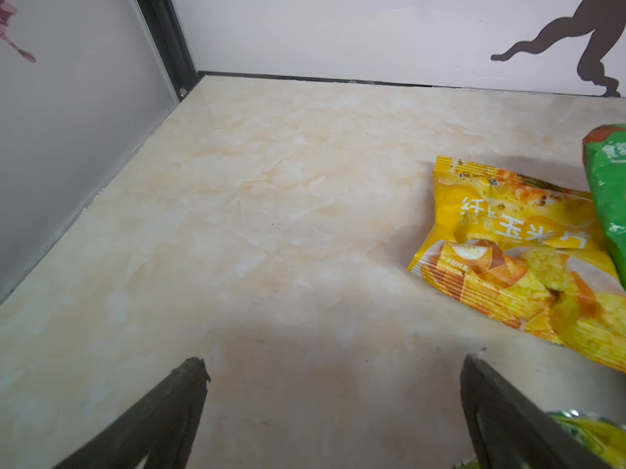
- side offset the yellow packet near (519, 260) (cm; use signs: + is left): -11.3
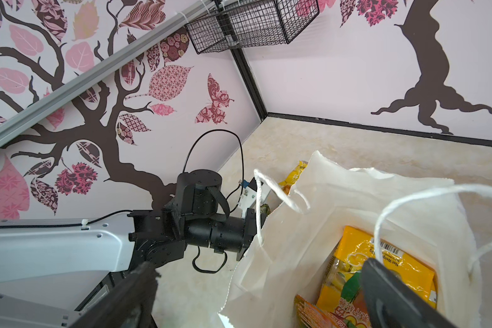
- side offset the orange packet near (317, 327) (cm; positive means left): -8.8
